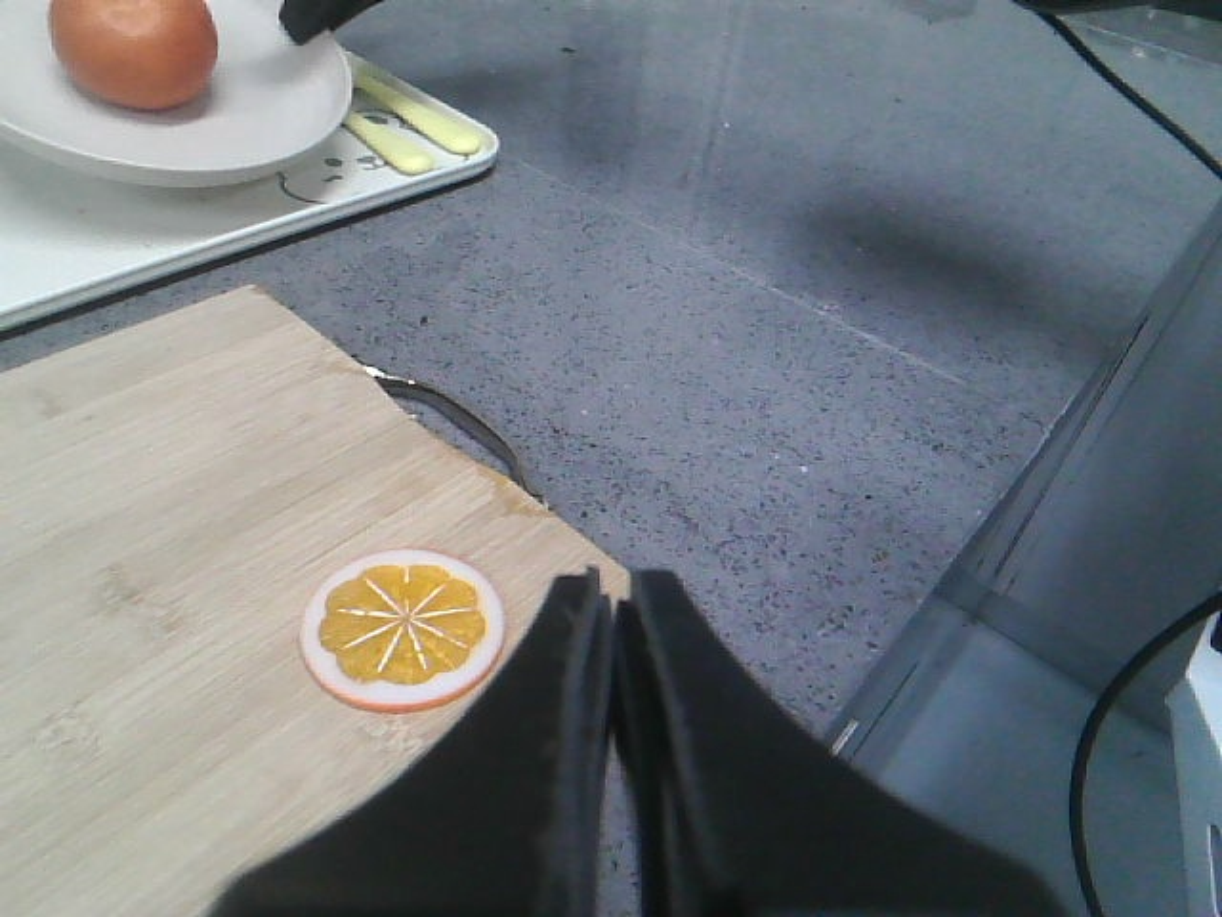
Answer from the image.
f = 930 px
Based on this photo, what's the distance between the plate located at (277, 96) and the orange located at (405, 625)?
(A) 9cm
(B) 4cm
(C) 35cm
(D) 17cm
(C)

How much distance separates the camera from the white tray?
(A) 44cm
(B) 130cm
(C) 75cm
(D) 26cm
(A)

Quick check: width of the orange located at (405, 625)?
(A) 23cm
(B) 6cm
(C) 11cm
(B)

